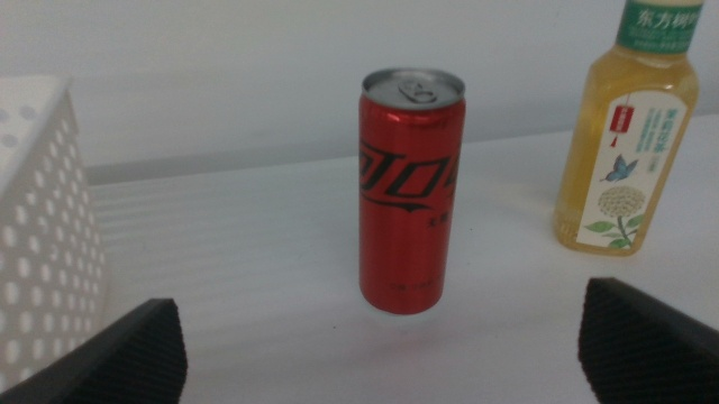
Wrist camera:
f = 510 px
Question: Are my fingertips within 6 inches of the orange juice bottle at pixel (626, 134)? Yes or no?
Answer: No

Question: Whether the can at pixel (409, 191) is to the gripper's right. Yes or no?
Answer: Yes

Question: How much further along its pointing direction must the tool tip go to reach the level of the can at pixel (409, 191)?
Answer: 6.0 inches

